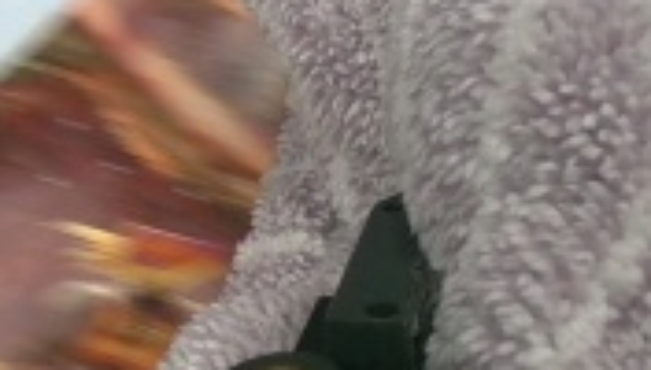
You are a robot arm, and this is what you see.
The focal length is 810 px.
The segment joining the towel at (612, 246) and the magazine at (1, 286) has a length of 3.8in.
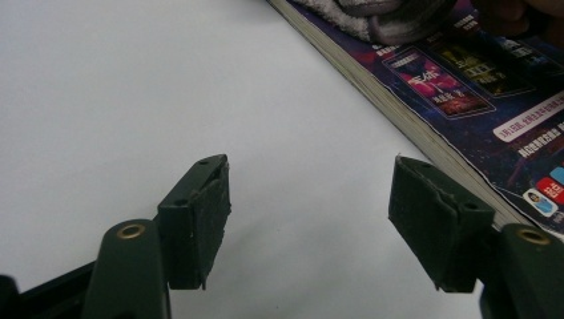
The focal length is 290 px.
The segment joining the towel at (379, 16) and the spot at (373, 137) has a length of 3.7in.
